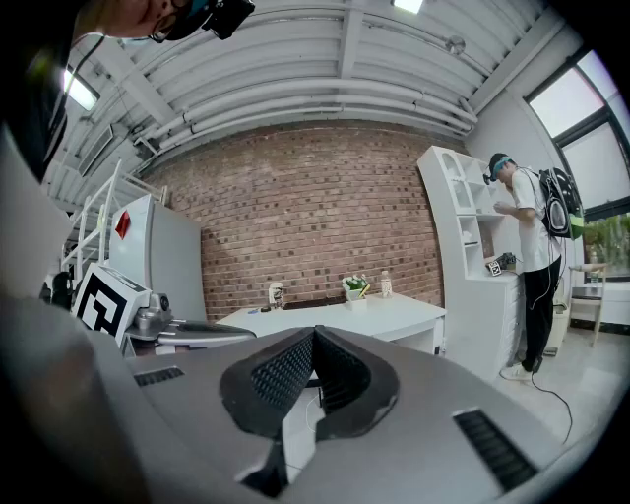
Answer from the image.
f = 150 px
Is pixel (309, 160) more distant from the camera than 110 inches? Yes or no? no
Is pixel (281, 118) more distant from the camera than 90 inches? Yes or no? no
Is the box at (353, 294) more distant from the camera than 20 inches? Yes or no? yes
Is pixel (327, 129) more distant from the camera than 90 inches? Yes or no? no
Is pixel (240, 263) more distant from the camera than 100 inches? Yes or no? no
